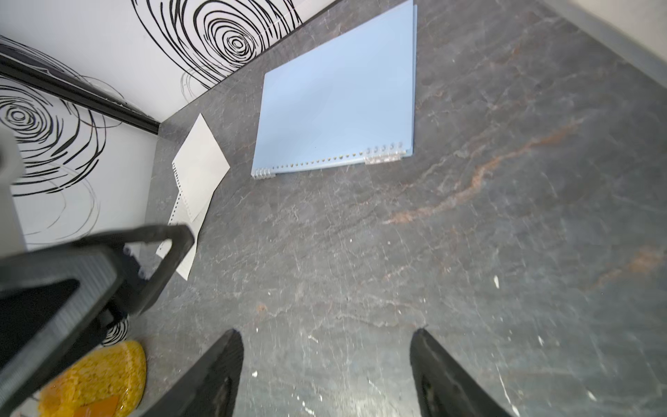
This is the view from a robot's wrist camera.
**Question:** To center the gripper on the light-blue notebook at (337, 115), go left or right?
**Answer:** Right.

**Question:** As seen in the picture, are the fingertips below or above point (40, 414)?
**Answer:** Above.

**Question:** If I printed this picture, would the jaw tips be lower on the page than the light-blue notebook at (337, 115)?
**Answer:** Yes.

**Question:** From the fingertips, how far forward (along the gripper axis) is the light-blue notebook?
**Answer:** Around 28.0 cm.

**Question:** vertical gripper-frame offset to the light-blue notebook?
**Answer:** Up: 5.0 cm.

